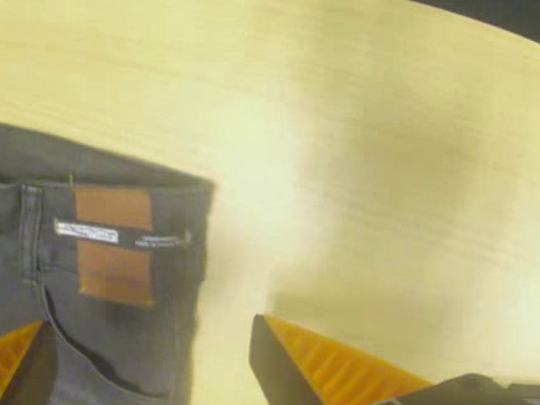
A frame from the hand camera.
From the viewpoint of this photo, point (x=350, y=133) is 7.8 in away.
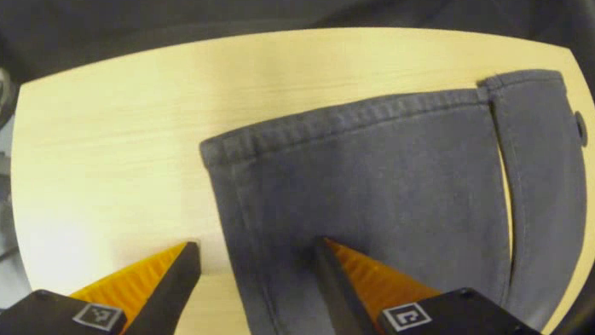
From the viewpoint of this photo, point (x=345, y=210) is 6.6 in away.
